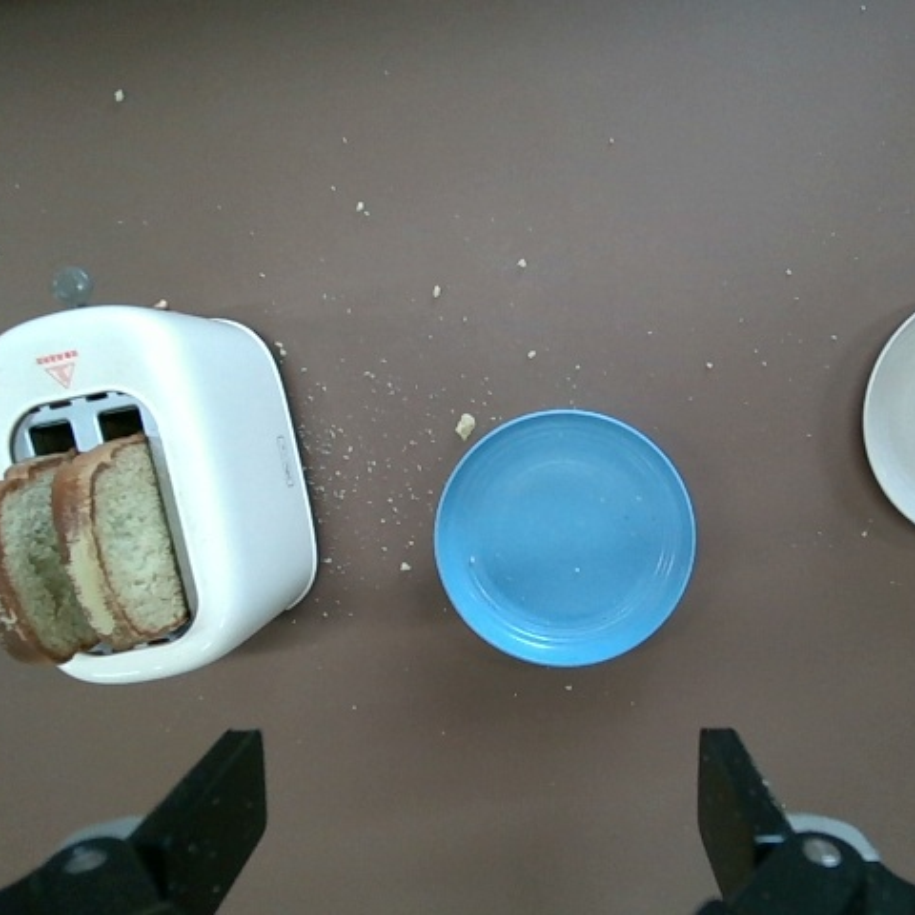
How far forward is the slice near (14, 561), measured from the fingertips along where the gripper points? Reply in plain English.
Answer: The axial distance from the jaws to the slice near (14, 561) is 20.0 centimeters.
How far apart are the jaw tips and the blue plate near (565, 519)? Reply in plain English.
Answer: The separation between the fingertips and the blue plate measures 41.8 centimeters.
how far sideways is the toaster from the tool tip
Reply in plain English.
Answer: With respect to the gripper tips, the lateral displacement of the toaster is 24.8 centimeters left.
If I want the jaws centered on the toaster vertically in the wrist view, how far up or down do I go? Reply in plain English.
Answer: In the wrist view, the vertical jog that puts the tool tip in line with the toaster is 8.8 centimeters up.
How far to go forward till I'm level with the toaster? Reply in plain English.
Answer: Looking down the gripper's axis, the fingertips are behind the toaster by 26.1 centimeters.
